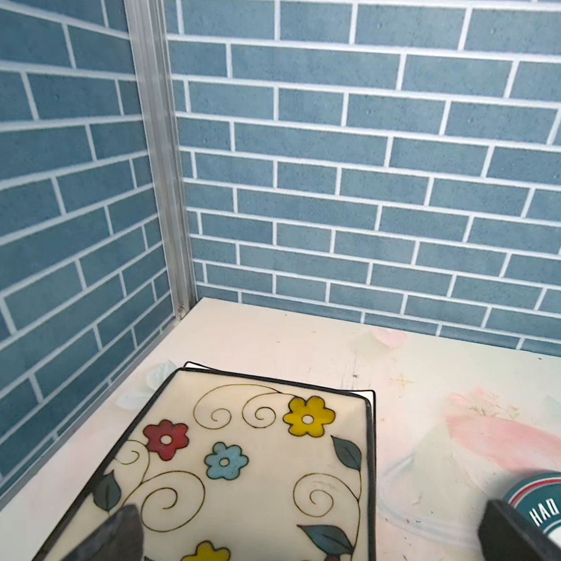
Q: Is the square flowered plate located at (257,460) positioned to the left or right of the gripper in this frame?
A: left
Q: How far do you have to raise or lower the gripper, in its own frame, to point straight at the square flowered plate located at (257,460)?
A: 144 mm down
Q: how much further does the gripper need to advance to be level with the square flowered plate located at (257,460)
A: roughly 150 mm
